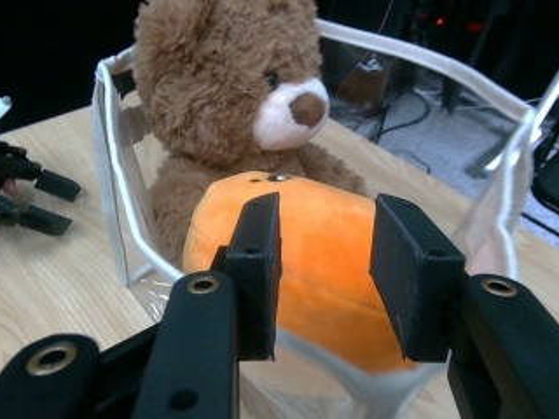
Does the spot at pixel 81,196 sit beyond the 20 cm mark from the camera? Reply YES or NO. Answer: YES
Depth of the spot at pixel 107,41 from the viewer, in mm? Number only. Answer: 1298
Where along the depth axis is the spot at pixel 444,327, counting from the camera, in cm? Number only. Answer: 7.6
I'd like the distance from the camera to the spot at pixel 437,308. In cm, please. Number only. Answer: 7.6
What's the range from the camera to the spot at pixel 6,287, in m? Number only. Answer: 0.350
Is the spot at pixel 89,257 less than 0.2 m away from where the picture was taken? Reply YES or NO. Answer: NO
